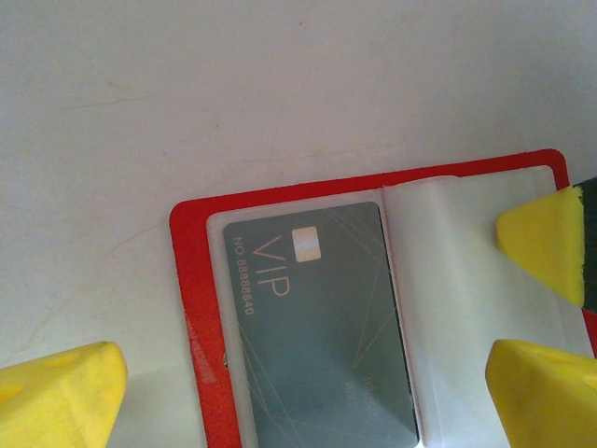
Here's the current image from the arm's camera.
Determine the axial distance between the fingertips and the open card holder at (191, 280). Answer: 3.3 cm
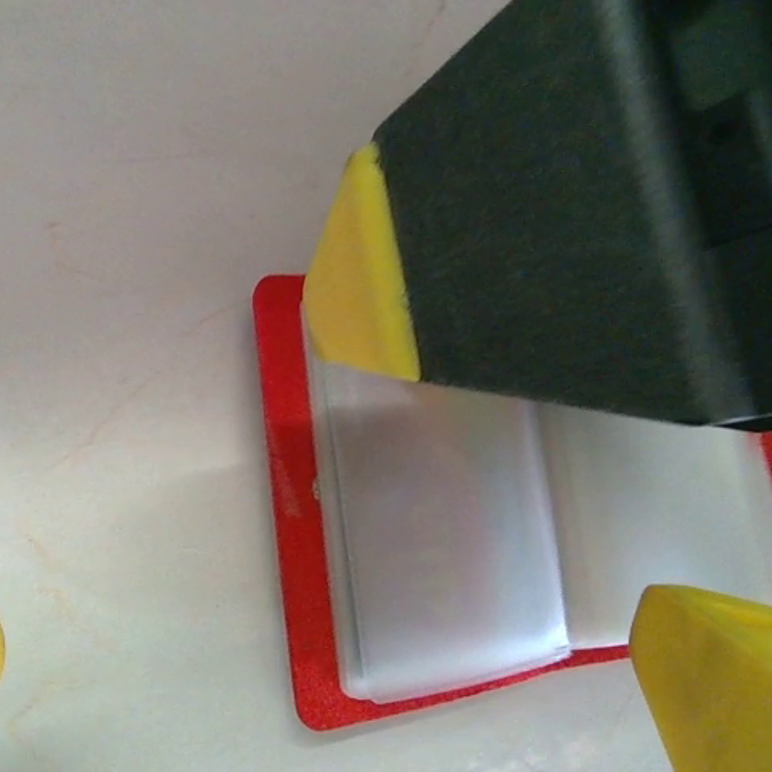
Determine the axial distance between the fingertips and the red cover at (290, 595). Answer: 4.6 cm
